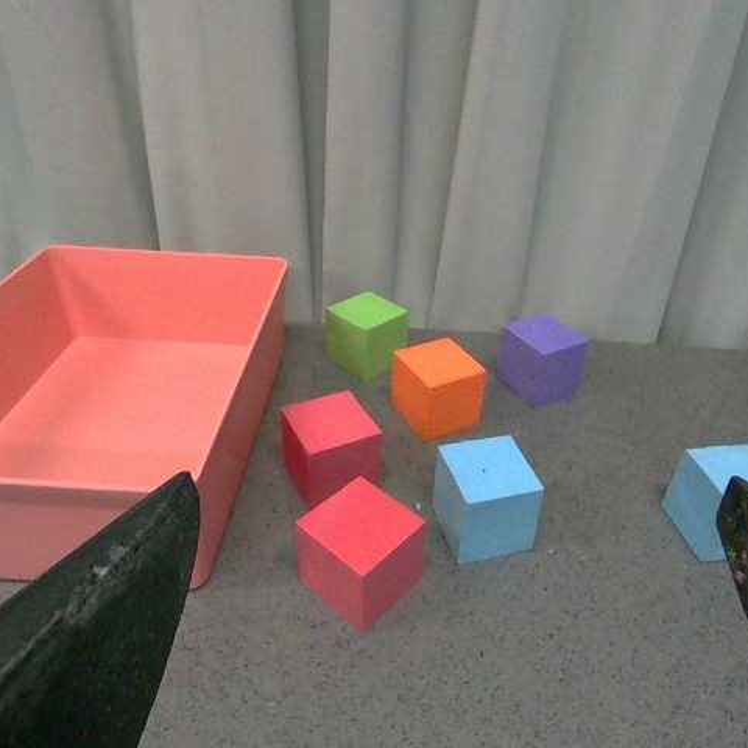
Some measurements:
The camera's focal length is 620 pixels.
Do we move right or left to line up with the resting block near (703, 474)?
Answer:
Right, as far as I can tell.
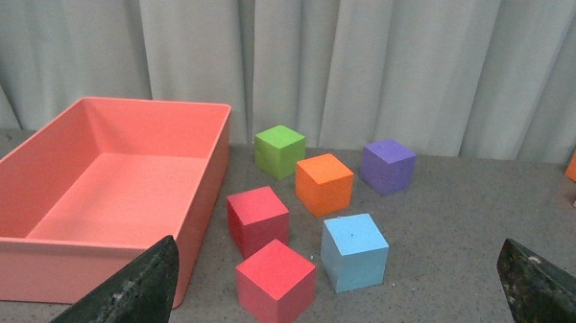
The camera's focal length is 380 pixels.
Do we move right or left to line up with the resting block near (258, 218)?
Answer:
Left, as far as I can tell.
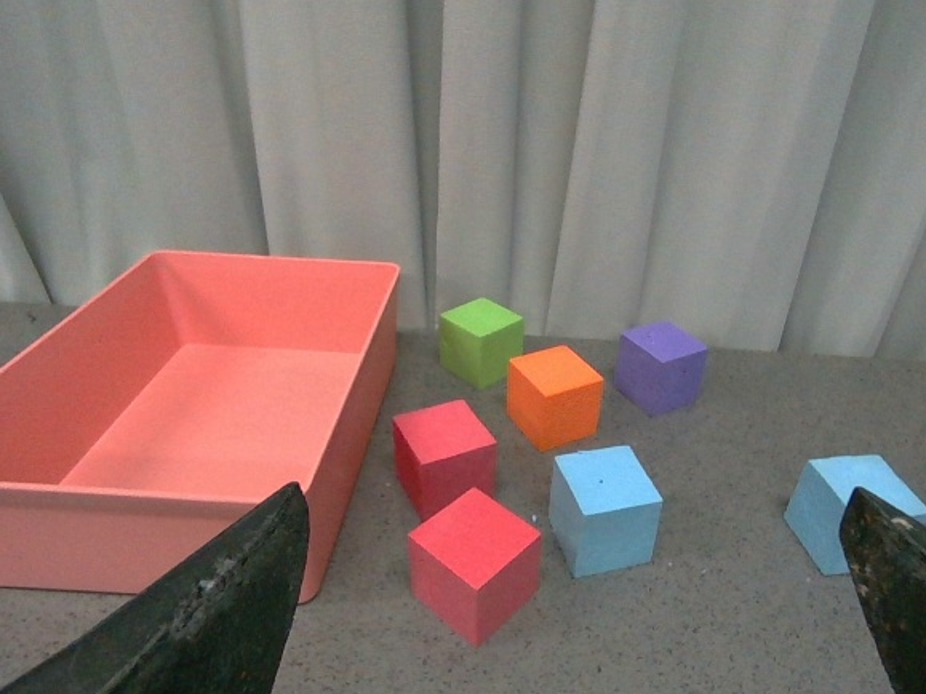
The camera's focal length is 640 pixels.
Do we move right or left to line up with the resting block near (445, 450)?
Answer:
Left, as far as I can tell.
